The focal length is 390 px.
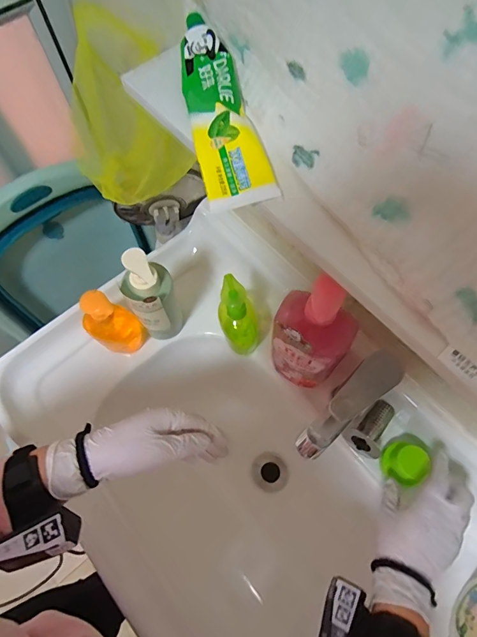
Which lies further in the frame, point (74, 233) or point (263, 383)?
point (74, 233)

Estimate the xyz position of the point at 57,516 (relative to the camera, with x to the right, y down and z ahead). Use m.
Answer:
(-0.157, 0.171, 0.335)

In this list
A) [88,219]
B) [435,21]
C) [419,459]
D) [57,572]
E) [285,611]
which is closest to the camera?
[435,21]

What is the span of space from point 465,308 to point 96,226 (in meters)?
0.972

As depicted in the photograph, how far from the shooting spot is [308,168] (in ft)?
1.033

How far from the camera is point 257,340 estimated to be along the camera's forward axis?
64.2cm

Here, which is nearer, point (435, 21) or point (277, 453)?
point (435, 21)

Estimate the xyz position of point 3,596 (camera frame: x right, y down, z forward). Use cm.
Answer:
(-36.6, 43.2, 60.2)

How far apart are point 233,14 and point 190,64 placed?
0.054 metres

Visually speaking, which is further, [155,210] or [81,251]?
[81,251]

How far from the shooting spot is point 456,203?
24.7 centimetres

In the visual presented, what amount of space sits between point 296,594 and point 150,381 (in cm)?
39.8

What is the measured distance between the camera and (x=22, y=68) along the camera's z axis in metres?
0.731

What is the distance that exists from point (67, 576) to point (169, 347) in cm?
40.8

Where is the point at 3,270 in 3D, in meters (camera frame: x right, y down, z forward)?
(-0.540, -0.109, 0.889)

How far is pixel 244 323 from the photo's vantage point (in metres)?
0.624

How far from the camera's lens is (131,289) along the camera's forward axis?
0.501m

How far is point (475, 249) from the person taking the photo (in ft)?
0.809

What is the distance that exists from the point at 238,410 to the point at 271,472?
0.421ft

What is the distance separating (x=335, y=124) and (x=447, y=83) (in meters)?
0.094

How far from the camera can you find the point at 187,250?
70.3 cm

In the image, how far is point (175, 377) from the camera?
680 mm

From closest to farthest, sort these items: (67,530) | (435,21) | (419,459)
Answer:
(435,21)
(67,530)
(419,459)
